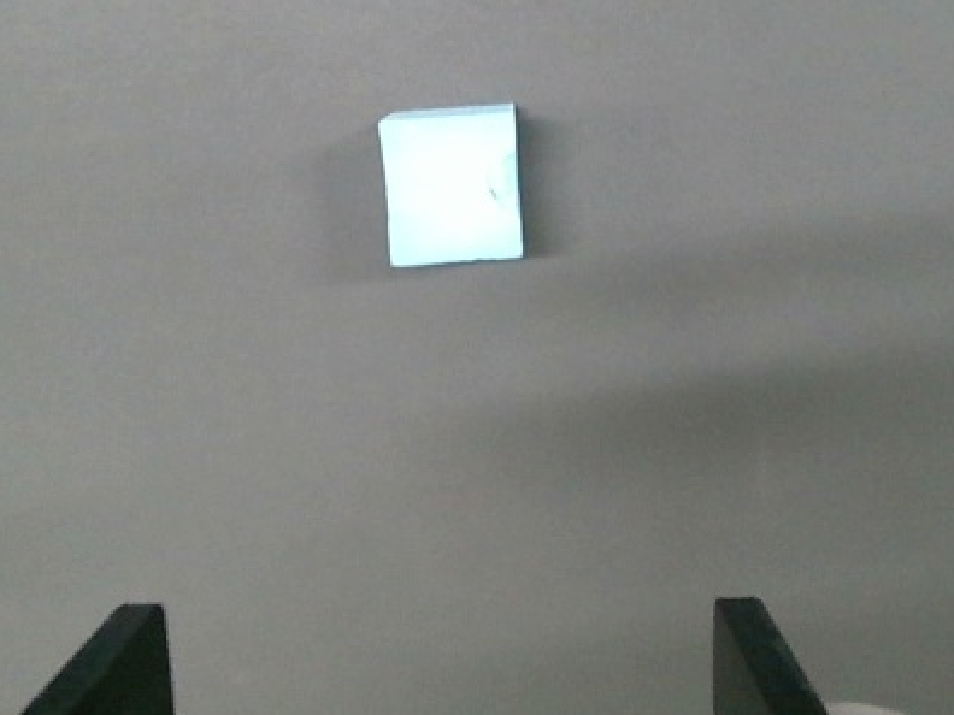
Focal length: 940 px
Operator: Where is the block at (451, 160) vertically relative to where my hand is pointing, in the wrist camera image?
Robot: up: 10.5 cm
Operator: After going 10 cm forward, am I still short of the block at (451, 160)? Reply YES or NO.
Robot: YES
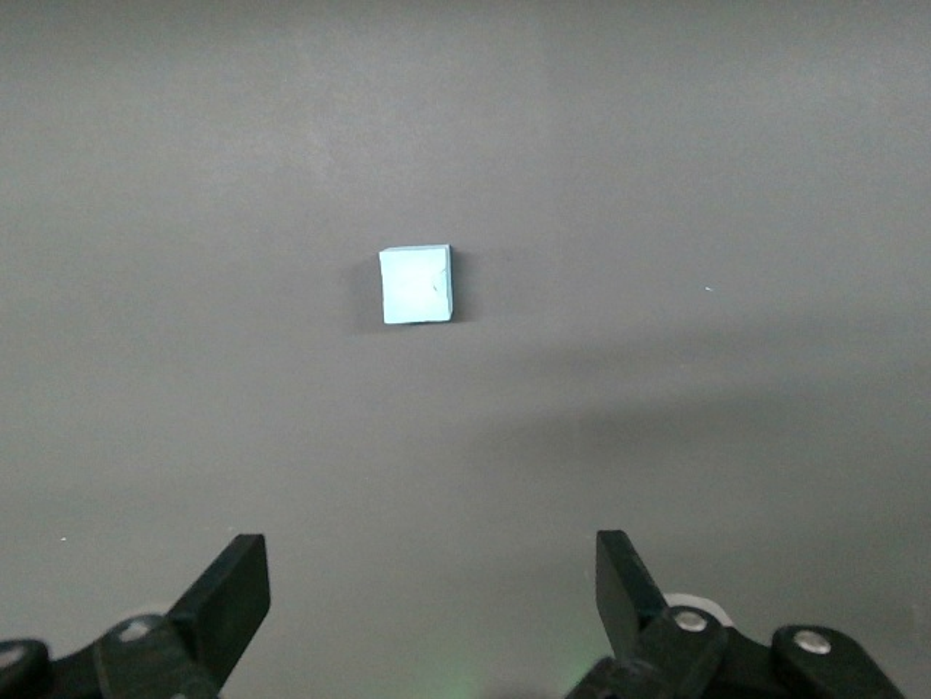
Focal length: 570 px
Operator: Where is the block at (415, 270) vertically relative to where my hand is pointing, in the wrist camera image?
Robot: up: 10.7 cm
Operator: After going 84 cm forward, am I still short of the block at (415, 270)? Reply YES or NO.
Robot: NO
